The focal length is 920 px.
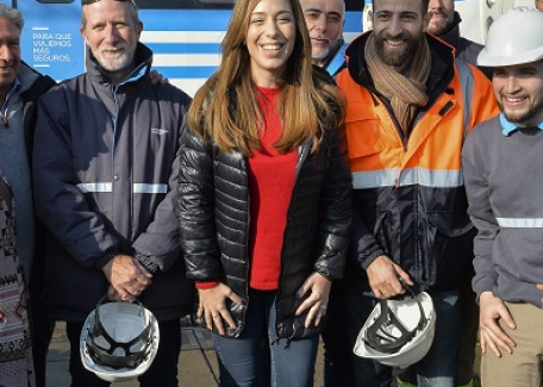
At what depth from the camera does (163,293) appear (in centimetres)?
349

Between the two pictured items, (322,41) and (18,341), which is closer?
(18,341)

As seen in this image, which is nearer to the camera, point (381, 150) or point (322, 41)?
point (381, 150)

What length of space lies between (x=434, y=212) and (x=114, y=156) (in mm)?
1214

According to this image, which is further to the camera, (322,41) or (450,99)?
(322,41)

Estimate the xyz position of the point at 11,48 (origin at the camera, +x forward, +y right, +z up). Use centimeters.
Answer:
(365, -103, 57)

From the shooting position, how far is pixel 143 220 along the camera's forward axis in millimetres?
3508

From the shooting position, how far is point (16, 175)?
3.54m

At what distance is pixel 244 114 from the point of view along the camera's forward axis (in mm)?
3163

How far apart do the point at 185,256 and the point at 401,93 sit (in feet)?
3.19

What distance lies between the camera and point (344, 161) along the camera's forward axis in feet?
10.7

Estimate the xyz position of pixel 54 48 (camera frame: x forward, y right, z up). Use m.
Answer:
(8.56, -2.01, 1.35)

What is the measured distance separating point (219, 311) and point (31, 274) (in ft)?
2.82

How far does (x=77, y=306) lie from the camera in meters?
3.50

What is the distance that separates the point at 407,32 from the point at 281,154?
659 millimetres

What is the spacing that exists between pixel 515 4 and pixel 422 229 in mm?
2226

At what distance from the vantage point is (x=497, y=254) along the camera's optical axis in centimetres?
314

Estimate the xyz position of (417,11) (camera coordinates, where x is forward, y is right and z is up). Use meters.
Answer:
(3.30, 0.53, 0.66)

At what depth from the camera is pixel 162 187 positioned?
3532 mm

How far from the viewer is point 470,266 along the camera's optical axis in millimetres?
3493

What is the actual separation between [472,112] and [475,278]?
63 centimetres
